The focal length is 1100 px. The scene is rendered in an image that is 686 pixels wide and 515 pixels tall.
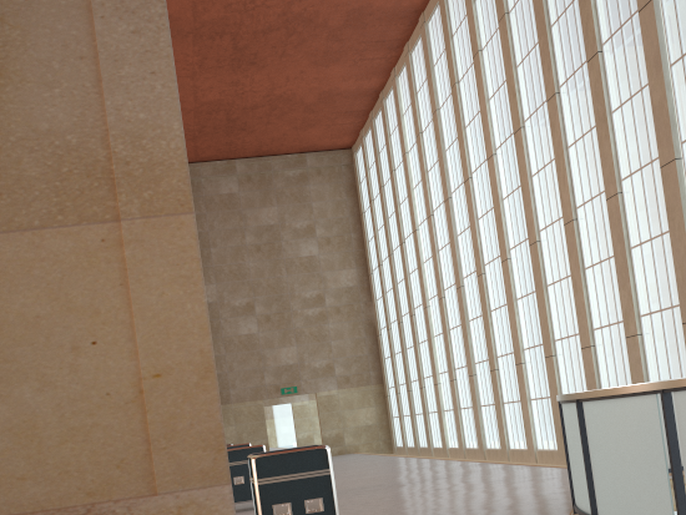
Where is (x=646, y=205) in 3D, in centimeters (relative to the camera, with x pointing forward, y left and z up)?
(2575, -708, 122)

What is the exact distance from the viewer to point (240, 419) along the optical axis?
61.5 meters

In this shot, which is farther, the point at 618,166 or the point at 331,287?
the point at 331,287

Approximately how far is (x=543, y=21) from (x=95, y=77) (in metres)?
24.4

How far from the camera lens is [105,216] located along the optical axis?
8476mm

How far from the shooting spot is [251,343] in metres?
62.3

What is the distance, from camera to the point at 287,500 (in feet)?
46.9

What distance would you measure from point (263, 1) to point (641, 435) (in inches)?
1290

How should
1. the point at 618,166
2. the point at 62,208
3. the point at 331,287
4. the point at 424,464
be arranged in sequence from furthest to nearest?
the point at 331,287
the point at 424,464
the point at 618,166
the point at 62,208

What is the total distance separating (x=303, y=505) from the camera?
14305 mm

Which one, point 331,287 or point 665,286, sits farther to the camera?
point 331,287

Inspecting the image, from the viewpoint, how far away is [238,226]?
63.3 meters

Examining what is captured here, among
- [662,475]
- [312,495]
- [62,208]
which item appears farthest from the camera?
[312,495]

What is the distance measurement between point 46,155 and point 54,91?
481 mm

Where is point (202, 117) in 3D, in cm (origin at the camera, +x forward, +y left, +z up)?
(5517, 673, 664)

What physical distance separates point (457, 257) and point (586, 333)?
44.9 feet

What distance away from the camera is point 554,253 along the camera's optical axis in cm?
3247

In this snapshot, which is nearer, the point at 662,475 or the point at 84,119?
the point at 84,119

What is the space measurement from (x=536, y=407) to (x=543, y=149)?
8.45 m

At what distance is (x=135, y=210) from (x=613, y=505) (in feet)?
22.9

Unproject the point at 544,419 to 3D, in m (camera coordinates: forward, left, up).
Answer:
(34.72, -6.44, -5.15)

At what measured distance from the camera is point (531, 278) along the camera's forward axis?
1369 inches

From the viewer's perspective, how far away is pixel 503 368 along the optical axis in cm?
3892
